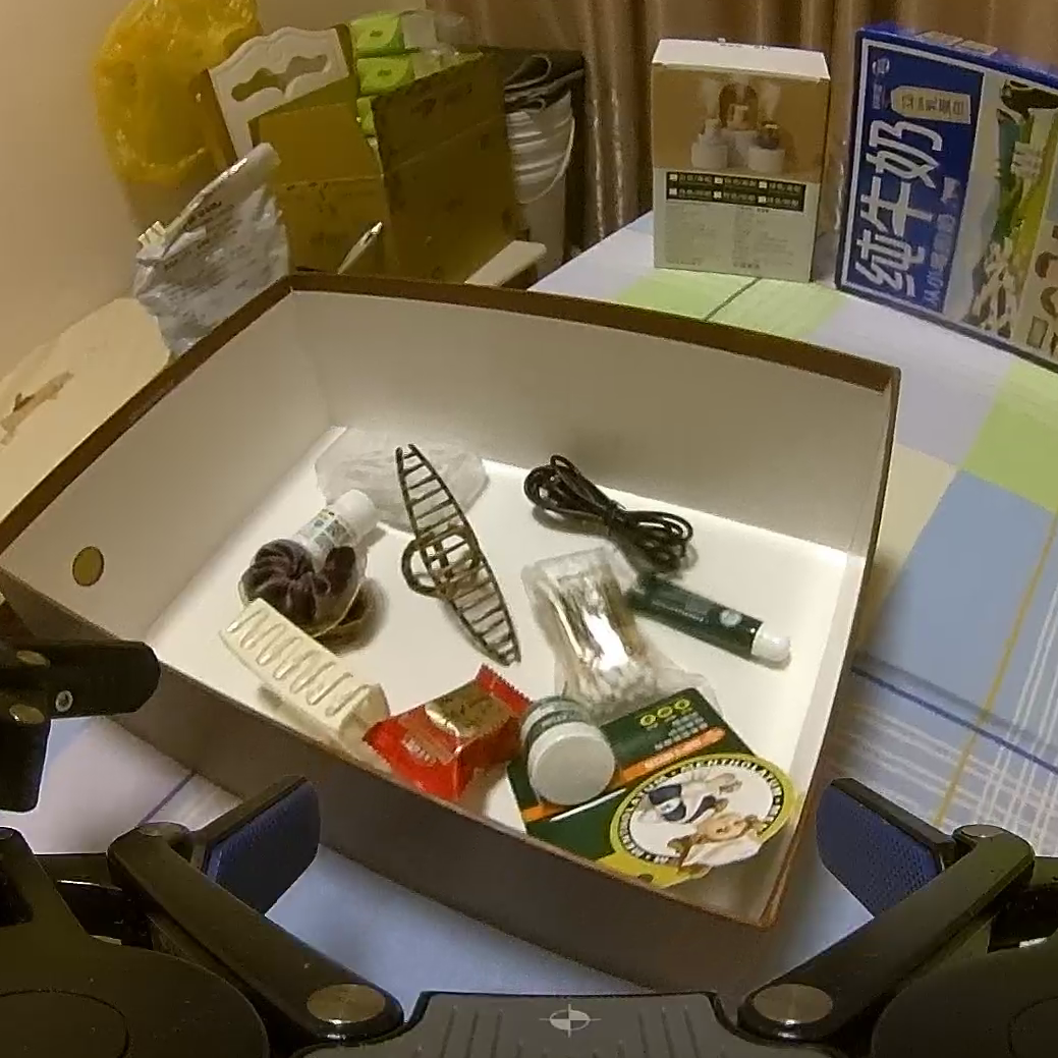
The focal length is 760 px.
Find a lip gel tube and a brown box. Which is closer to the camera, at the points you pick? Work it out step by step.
Lip gel tube: pixel (658, 598), depth ≈ 36.6 cm
Brown box: pixel (437, 179), depth ≈ 112.9 cm
Compare the depths: 36.6 < 112.9
Closer to the camera: lip gel tube
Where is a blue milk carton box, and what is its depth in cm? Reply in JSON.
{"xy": [1031, 207], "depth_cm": 41.5}
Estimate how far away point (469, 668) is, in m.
0.36
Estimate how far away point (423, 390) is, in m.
0.43
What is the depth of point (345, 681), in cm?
30.3
